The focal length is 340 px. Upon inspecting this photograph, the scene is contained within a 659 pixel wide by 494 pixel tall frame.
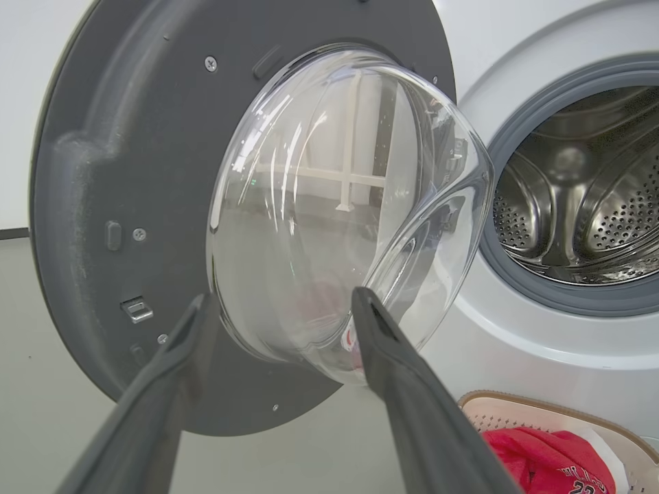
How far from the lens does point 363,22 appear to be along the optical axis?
0.848 feet

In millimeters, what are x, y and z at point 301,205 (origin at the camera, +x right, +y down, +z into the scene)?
(-20, -29, 239)

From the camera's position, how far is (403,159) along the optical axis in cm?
30.4

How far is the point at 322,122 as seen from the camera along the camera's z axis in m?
0.235

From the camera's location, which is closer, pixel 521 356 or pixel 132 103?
pixel 132 103

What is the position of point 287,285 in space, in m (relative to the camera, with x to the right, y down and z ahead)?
(-0.031, 0.028, 0.244)

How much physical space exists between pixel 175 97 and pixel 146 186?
52mm

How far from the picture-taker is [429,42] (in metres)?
0.337

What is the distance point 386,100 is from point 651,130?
69.9 centimetres

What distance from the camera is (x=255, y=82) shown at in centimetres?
20.8

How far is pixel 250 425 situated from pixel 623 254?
83.6 cm

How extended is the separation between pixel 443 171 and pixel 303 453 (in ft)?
1.655

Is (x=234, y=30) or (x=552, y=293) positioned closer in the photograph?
(x=234, y=30)

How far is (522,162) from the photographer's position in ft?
2.568

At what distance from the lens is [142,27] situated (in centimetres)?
16.3

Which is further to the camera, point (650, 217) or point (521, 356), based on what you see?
point (650, 217)

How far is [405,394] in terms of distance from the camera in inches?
2.73

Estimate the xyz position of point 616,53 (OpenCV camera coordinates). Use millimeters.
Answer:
(337, -228, 404)

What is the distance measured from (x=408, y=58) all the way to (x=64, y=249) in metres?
0.321

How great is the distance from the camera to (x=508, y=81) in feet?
1.497

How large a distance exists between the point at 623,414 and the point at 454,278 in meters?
0.421

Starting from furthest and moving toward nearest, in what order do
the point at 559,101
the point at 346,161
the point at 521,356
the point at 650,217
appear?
the point at 650,217 > the point at 521,356 > the point at 559,101 > the point at 346,161

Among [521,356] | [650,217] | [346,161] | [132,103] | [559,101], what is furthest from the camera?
[650,217]
